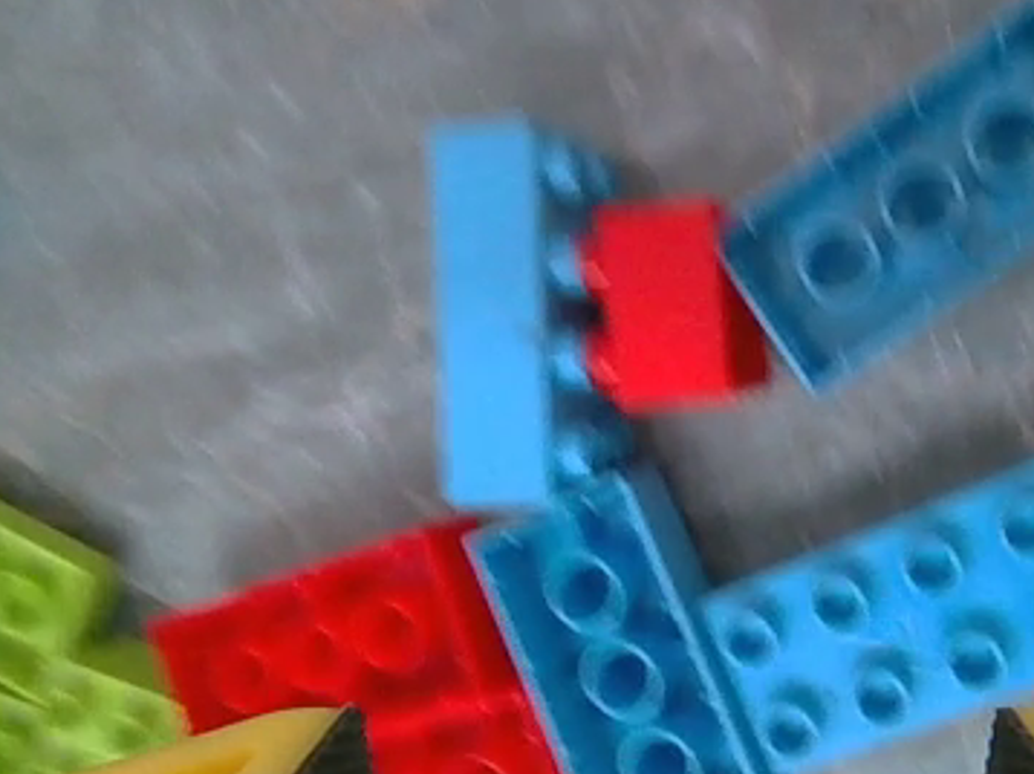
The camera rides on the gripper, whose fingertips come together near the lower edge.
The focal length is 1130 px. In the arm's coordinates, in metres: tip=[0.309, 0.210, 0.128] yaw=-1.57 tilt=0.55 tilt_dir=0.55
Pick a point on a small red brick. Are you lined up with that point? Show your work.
Small red brick: at (668, 304)
Going straight down, the gripper lands at: (854, 554)
Offset right in the image ≈ -0.027 m
Offset up in the image ≈ 0.041 m
Image right, in the arm's axes = (cos(yaw), sin(yaw)) = (cos(-1.57), sin(-1.57)) = (0.001, -1.000)
Image up, in the arm's axes = (-sin(yaw), cos(yaw)) = (1.000, 0.001)
Move = offset right × image right + offset up × image up = -0.027 × (0.001, -1.000) + 0.041 × (1.000, 0.001) = (0.041, 0.027) m
Goal = tip + move = (0.309, 0.210) + (0.041, 0.027) = (0.350, 0.237) m
Distance to move = √(0.041² + 0.027²) = 0.049 m
Lined up (within 0.02 m)? 0.049 ≥ 0.02, so no
